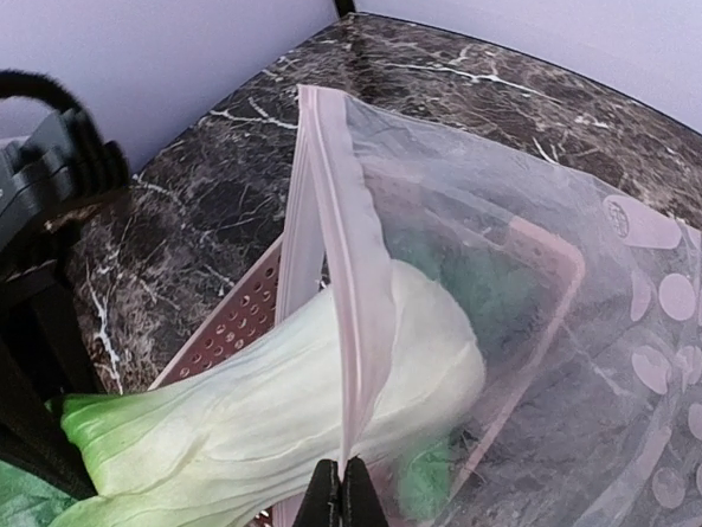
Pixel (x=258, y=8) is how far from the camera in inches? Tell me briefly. Approximately 24.1 in.
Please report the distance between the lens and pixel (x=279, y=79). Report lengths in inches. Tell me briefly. 23.7 in from the camera.
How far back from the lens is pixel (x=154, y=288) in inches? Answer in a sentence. It's about 16.9 in away.
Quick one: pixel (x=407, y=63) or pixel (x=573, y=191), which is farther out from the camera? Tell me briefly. Pixel (x=407, y=63).
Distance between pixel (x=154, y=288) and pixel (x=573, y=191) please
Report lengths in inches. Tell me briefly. 18.5 in or so.
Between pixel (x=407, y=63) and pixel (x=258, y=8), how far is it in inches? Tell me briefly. Close to 11.7 in.
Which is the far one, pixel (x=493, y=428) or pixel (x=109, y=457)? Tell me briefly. Pixel (x=493, y=428).
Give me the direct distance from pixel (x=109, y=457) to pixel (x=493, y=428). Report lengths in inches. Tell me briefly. Straight line: 10.1 in.
